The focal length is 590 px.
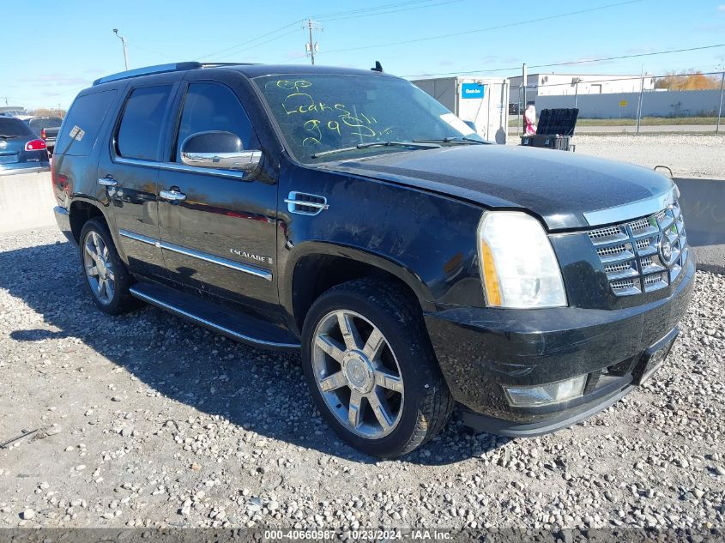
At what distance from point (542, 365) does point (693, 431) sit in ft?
4.50

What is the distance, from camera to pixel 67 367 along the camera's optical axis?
4199 millimetres

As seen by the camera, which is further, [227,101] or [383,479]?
[227,101]

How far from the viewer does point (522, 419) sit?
8.11ft

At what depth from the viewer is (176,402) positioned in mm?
3627

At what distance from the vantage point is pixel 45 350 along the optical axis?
14.8 ft

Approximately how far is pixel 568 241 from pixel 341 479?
5.02ft

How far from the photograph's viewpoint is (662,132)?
2616cm

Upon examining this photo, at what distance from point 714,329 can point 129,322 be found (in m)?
4.62

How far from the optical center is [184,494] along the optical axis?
2752mm

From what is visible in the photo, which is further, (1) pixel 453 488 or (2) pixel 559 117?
(2) pixel 559 117

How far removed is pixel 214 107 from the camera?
370 cm

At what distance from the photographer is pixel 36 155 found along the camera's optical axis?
11328 mm

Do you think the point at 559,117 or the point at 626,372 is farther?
the point at 559,117

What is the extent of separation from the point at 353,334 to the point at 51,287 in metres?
4.70

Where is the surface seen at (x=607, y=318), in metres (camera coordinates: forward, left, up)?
(2.40, -1.00, -0.19)

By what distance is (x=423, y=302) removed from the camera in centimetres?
250

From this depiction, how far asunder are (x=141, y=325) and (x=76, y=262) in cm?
298

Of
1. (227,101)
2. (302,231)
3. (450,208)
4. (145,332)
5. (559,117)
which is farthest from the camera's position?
(559,117)

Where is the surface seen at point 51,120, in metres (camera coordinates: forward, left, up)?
(21.94, 11.65, 5.65)

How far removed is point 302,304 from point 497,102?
16.2 m

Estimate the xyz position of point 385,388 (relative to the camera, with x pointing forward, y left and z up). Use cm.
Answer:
(279, -11, -55)

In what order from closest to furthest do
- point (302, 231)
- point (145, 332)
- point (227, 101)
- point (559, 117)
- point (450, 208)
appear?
point (450, 208)
point (302, 231)
point (227, 101)
point (145, 332)
point (559, 117)
